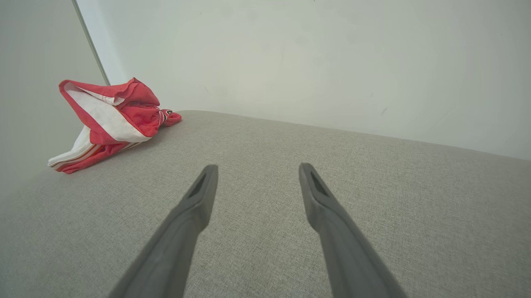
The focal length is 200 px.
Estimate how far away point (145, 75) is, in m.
0.91
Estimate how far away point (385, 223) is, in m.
0.19
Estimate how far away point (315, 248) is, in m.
0.18
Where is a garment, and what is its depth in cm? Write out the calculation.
Position in the image: (110, 120)
Opposite edges: (89, 83), (119, 151)
Size in pixels = sqrt((119 - 89)^2 + (151 - 83)^2) = 74 px
True size ≈ 12.6 cm
Depth = focal length * true size / size in pixels = 200 * 12.6 / 74 = 34.1 cm
